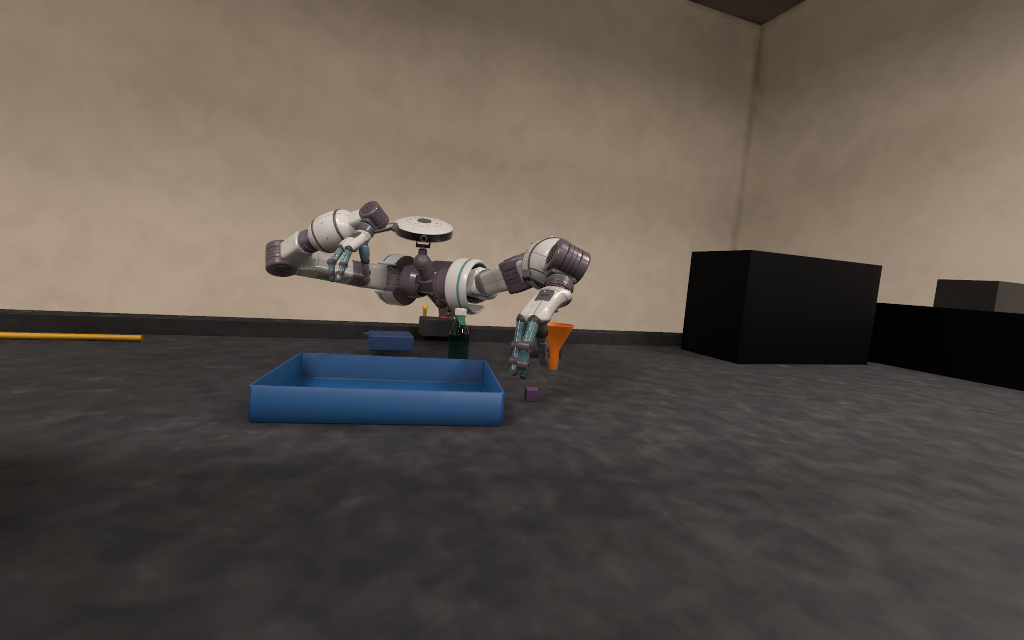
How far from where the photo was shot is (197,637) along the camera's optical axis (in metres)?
0.306

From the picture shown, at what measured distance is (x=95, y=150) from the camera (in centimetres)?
383.3

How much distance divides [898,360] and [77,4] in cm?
608.1

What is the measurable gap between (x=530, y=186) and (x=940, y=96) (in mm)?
3855

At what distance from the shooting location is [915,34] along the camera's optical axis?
4.318 m

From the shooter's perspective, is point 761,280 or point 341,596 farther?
point 761,280

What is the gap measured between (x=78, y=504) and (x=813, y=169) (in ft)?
21.160

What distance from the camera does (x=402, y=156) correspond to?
4.665m

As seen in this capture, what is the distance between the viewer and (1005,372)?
1.573m

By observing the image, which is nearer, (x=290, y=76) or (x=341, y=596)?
(x=341, y=596)

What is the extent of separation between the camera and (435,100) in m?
4.709

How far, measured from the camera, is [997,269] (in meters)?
3.710

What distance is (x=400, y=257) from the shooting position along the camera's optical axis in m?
2.005

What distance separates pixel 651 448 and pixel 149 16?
17.459 feet

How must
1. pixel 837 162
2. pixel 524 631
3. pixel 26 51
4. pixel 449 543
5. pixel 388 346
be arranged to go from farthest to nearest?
pixel 837 162
pixel 26 51
pixel 388 346
pixel 449 543
pixel 524 631

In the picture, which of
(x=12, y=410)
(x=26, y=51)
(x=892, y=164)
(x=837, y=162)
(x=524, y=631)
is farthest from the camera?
(x=837, y=162)

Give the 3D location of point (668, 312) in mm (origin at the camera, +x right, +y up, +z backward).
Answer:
(2077, 100, -6024)

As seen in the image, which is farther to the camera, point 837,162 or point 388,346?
point 837,162

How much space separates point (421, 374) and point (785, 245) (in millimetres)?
5814

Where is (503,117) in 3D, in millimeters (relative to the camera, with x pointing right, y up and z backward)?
(-93, 2217, -4970)

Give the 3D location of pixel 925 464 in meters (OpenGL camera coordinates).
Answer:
(0.682, -0.238, -0.749)

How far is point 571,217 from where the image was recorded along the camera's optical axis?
5386 millimetres

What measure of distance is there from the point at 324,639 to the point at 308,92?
4992 mm
